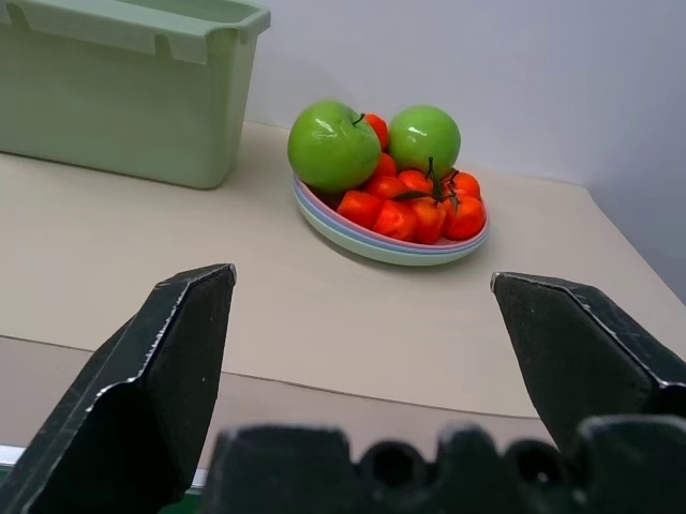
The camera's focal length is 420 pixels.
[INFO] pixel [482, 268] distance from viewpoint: 370 mm
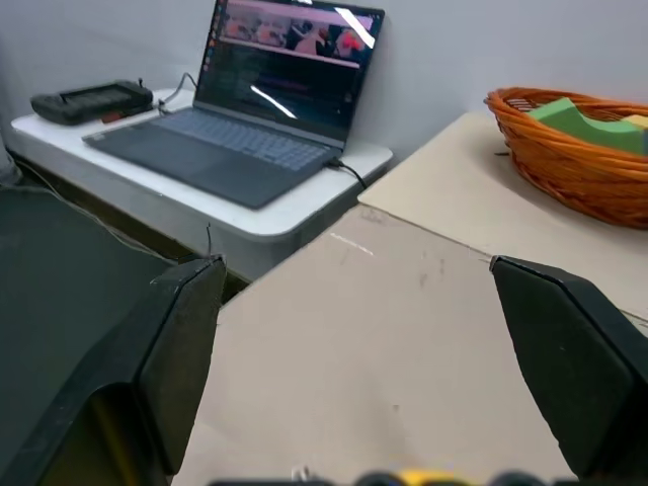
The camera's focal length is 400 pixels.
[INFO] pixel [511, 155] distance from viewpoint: 497 mm
